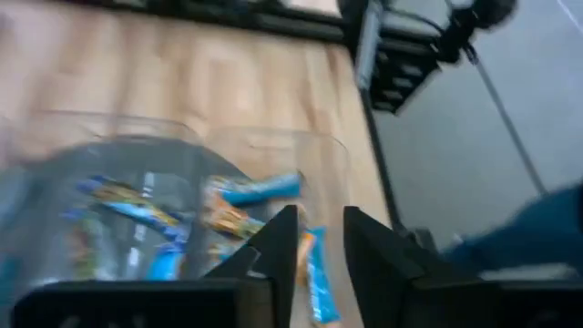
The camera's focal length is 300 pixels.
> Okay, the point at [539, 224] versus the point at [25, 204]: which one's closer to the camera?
The point at [25, 204].
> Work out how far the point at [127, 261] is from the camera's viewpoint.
Approximately 32.0 cm.
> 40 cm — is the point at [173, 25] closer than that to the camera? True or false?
false
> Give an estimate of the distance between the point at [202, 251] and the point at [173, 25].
Just about 42.5 cm.
